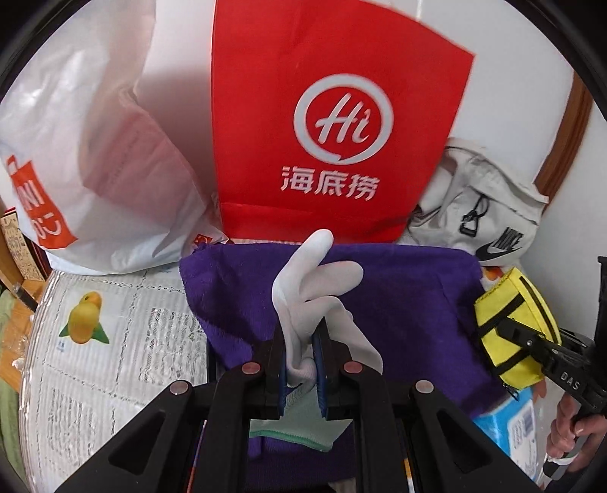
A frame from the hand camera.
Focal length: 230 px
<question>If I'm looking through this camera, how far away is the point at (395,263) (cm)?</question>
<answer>26.5</answer>
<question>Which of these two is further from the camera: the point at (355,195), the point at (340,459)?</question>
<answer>point at (355,195)</answer>
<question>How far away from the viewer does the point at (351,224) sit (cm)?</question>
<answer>25.9</answer>
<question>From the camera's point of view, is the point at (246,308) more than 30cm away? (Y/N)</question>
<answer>N.</answer>
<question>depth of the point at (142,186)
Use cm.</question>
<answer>15.3</answer>
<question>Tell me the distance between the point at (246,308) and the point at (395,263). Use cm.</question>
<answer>17.9</answer>
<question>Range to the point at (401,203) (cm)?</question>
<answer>23.9</answer>
